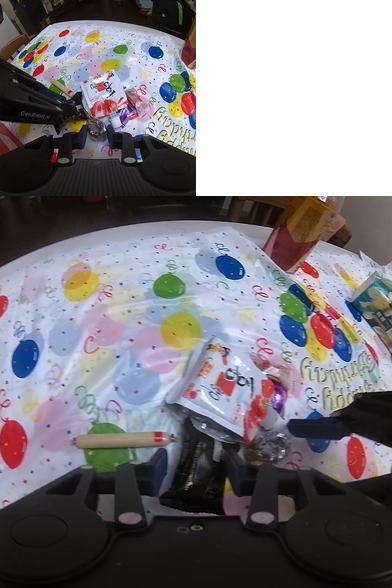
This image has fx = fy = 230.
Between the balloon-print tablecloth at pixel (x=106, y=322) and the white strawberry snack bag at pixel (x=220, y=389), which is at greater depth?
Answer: The balloon-print tablecloth
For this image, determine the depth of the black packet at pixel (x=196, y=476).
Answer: 148 millimeters
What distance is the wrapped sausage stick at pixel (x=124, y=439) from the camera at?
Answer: 175 millimeters
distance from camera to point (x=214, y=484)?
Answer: 147 millimeters
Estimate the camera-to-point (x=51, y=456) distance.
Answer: 163 millimeters
